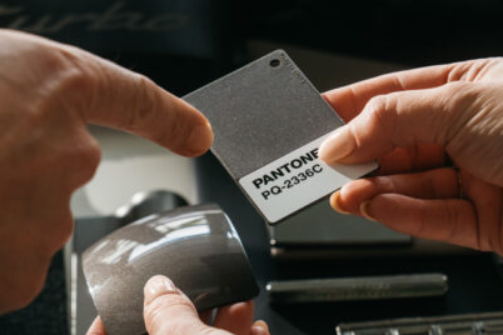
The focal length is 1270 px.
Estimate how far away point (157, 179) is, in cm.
71.4
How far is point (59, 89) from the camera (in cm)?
49.2
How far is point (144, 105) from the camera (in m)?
0.520
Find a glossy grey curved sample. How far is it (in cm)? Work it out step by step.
Position in the image: (172, 256)
Opposite edges: (88, 288), (240, 245)
Apparent size = √((240 − 88)² + (288 − 245)²) = 158 px
Real size ≈ 7.3 cm
Depth = focal length × real size / apparent size = 1270 × 7.3 / 158 = 58.7 cm
